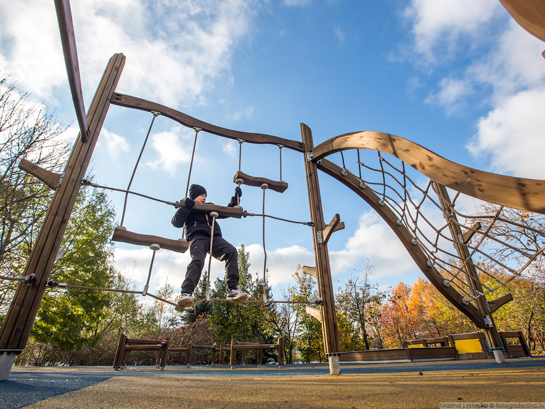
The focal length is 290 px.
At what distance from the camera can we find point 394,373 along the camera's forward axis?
272 cm

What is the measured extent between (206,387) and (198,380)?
79cm

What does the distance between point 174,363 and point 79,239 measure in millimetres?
6861

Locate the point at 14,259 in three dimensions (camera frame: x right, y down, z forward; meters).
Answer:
(-6.67, 1.42, 7.65)

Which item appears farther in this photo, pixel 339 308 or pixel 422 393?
pixel 339 308

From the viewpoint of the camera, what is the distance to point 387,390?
1486 millimetres

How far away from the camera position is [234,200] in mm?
3596

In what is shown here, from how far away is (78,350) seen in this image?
12.0 meters

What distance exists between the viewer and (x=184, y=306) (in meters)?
2.86

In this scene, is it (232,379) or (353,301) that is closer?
(232,379)

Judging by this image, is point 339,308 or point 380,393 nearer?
point 380,393

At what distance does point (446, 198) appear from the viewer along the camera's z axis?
14.5 ft

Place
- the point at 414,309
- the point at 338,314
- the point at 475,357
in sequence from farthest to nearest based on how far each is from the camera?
the point at 414,309, the point at 338,314, the point at 475,357

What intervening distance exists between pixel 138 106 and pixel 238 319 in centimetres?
1173

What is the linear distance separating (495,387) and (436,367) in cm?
275

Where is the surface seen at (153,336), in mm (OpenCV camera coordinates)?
(-7097, 7873, 17418)

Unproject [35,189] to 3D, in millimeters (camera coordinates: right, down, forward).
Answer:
(-6501, -408, 8104)

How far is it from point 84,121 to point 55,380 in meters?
2.16

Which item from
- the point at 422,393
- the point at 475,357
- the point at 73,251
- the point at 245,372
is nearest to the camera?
the point at 422,393

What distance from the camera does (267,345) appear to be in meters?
6.14

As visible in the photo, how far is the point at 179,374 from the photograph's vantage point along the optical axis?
4.01 meters

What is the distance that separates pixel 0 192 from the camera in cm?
645

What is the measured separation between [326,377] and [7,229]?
9.05m
